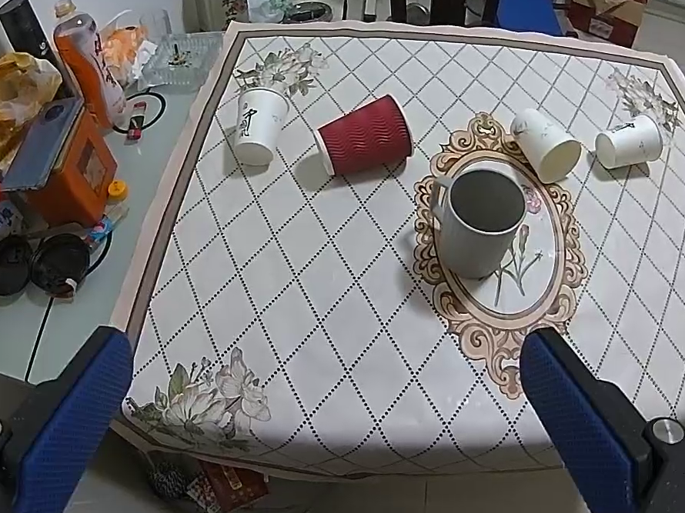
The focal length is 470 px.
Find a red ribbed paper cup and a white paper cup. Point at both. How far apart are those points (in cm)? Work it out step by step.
Red ribbed paper cup: at (372, 137), depth ≈ 56.8 cm
White paper cup: at (262, 109), depth ≈ 61.6 cm
Gap across the image ≈ 14.7 cm
Depth gap = 61.6 - 56.8 = 4.8 cm
Straight-line distance = √(gap across the image² + depth gap²) = √(14.7² + 4.8²) = 15.5 cm
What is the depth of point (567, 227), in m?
0.539
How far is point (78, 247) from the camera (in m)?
0.558
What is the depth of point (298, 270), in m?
0.531
